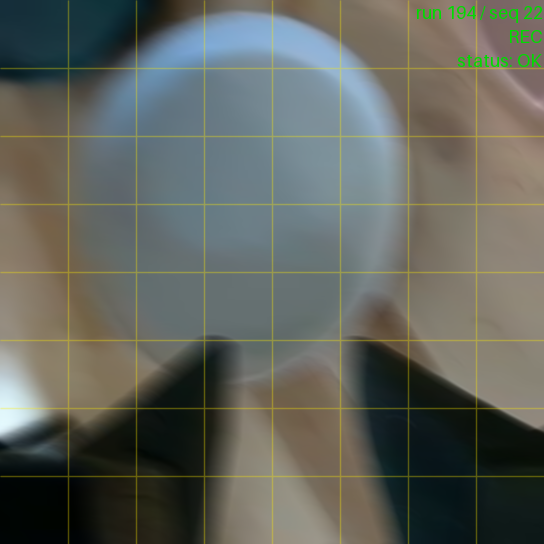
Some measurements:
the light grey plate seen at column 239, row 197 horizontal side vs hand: Left.
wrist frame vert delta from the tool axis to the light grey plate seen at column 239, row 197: Up 0.005 m.
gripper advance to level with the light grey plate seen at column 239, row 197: 0.166 m.
